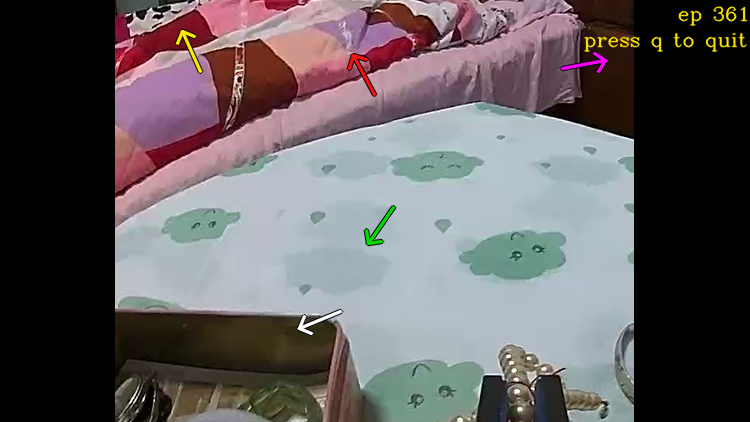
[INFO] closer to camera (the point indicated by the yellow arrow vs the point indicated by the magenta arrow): the point indicated by the yellow arrow
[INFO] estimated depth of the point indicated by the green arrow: 12.4 in
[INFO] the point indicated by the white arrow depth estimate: 8.2 in
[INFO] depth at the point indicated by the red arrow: 43.3 in
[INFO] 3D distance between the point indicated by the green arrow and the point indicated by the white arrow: 4.5 in
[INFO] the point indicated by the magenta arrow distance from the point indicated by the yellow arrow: 50.7 in
